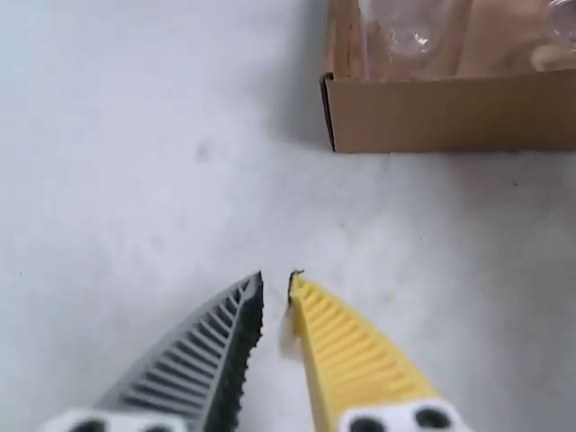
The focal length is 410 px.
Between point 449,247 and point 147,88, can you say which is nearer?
point 449,247

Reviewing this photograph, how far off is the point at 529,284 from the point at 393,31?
157 mm

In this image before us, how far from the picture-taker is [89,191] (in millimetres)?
224

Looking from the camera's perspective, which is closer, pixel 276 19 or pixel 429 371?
pixel 429 371

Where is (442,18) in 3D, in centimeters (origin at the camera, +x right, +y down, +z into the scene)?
(9.0, -11.6, 23.8)

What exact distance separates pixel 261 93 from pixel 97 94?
0.11 meters

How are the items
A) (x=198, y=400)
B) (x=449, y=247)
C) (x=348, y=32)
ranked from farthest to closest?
(x=348, y=32) → (x=449, y=247) → (x=198, y=400)

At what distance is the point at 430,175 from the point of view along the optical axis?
0.632 feet

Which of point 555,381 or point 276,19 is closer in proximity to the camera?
point 555,381

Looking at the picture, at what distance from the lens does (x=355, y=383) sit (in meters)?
0.09

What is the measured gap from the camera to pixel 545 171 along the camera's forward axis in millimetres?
184

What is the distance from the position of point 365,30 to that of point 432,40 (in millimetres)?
38

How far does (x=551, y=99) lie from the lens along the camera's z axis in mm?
159

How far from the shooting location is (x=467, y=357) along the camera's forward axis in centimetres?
15.1

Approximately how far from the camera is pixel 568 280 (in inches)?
6.25

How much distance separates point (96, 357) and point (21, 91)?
209 mm

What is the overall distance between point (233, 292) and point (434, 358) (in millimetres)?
83

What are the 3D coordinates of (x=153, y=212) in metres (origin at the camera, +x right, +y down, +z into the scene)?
(-0.069, -0.003, 0.210)

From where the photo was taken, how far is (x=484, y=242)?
0.565 ft

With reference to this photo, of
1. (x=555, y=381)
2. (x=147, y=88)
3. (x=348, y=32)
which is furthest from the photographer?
(x=147, y=88)

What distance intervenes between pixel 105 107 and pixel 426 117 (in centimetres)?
19.5

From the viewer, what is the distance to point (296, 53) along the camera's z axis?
0.831 feet

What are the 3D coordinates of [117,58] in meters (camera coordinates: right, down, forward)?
(-0.118, -0.111, 0.283)
